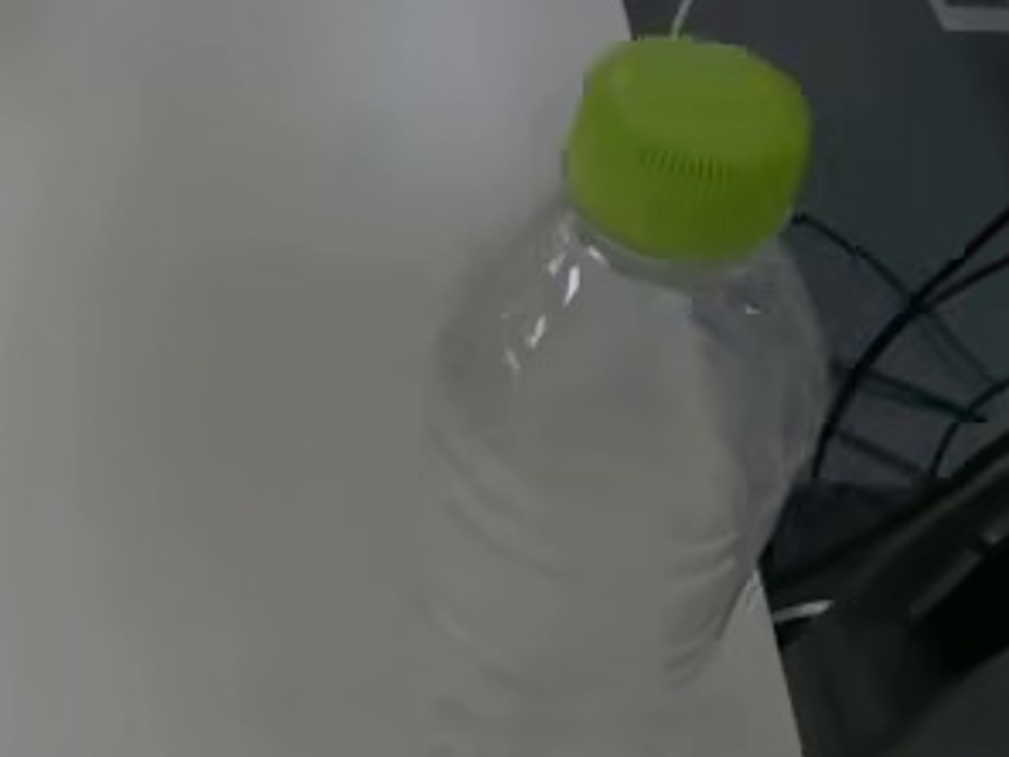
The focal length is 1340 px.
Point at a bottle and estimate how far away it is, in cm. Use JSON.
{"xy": [611, 431], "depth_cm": 19.2}
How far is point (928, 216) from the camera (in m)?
1.61
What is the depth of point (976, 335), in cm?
149.9
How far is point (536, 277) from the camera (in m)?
0.19
